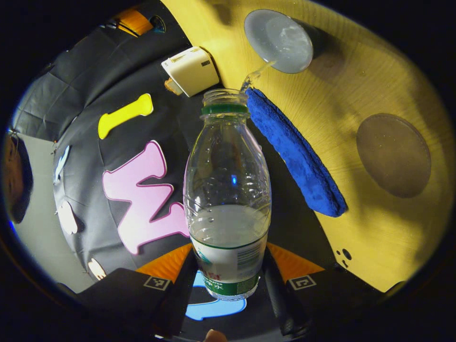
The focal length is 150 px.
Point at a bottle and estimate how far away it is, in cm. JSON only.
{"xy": [226, 178], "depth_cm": 8.3}
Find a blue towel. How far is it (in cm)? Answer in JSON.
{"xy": [308, 171], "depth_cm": 23.7}
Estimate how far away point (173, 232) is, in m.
0.369
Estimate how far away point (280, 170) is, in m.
0.409
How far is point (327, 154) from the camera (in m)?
0.175
